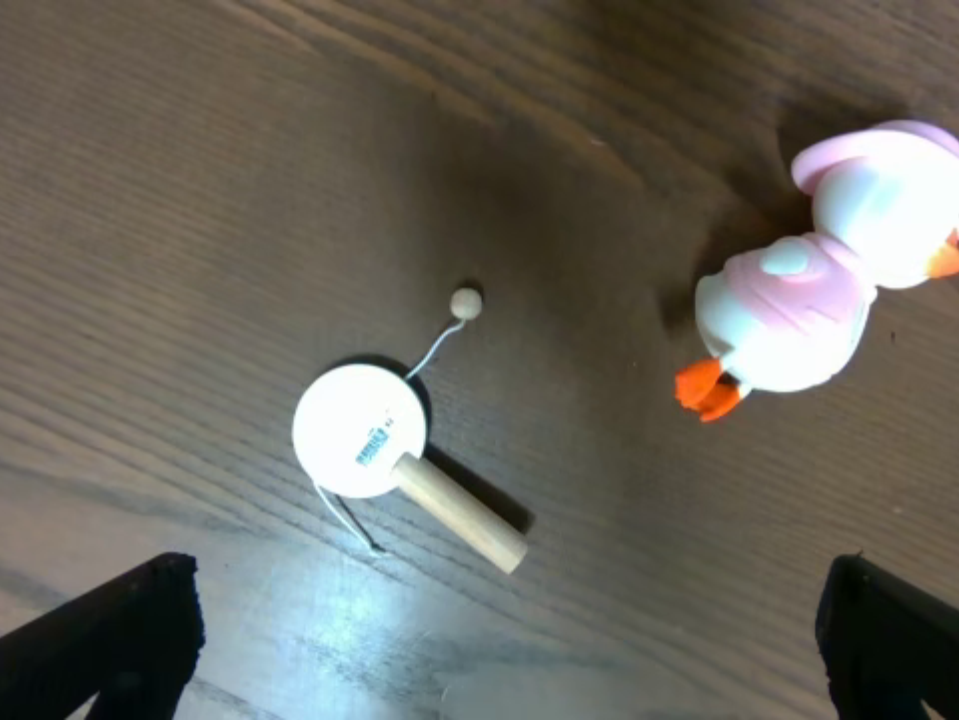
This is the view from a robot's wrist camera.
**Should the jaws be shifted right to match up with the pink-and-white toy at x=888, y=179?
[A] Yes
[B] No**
A

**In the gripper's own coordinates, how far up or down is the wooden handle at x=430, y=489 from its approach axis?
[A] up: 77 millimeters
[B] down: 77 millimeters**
B

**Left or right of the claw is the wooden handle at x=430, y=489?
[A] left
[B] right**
A

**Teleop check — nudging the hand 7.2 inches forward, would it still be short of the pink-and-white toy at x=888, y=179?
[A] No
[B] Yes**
A

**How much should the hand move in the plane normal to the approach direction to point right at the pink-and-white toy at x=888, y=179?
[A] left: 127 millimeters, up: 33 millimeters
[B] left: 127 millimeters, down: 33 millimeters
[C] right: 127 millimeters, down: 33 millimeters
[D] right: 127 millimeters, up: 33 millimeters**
D

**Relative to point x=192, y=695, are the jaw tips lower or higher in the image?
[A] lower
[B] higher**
B

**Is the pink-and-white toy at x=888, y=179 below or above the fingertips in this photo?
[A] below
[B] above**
B

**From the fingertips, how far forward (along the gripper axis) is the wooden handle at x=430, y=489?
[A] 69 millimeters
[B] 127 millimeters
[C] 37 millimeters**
B

